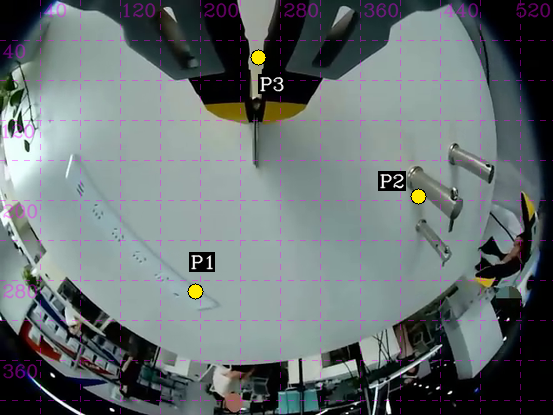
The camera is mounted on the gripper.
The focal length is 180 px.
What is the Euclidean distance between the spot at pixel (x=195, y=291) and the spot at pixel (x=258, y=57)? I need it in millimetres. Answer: ~283 millimetres
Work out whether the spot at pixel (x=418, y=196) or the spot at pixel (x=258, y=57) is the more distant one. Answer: the spot at pixel (x=418, y=196)
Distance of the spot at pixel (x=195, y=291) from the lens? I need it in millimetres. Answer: ~230 millimetres
